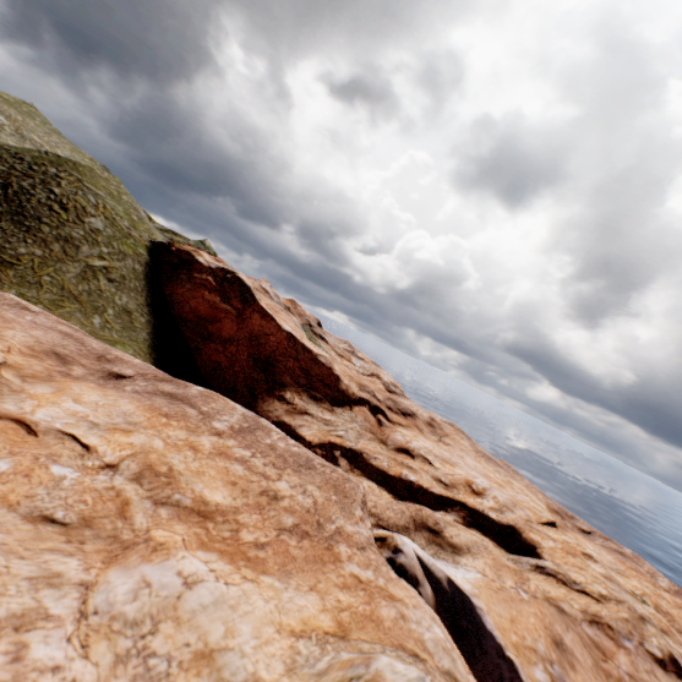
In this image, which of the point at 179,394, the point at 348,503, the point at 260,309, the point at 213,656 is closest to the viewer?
the point at 213,656

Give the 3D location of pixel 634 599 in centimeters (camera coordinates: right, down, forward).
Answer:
(1911, 1692, 2605)

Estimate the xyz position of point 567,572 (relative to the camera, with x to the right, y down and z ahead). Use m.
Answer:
(14.36, 14.79, 25.27)

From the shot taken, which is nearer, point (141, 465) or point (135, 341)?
point (141, 465)

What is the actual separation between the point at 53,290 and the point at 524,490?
154 feet

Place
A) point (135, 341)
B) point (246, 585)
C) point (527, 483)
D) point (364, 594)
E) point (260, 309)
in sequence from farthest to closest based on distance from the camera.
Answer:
point (527, 483) > point (260, 309) > point (135, 341) > point (364, 594) > point (246, 585)

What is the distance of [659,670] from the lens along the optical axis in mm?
21200

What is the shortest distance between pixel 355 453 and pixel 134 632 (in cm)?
2181

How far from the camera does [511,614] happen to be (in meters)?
16.5

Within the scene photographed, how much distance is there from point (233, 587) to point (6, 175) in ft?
118

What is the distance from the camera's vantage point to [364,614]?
12.9m

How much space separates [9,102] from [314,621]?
344ft

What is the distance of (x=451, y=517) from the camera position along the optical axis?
2753 centimetres

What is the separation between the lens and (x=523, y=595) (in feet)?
59.0

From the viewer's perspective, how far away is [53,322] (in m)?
21.8

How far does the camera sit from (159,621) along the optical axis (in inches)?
394

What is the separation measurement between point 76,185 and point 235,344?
19506mm

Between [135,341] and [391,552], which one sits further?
[135,341]

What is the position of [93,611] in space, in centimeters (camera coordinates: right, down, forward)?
(-634, 694, 960)

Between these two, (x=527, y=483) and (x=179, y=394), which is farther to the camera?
(x=527, y=483)

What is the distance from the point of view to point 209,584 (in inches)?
453

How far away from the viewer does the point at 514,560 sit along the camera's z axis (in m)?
25.7

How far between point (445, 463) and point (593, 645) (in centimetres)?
1744
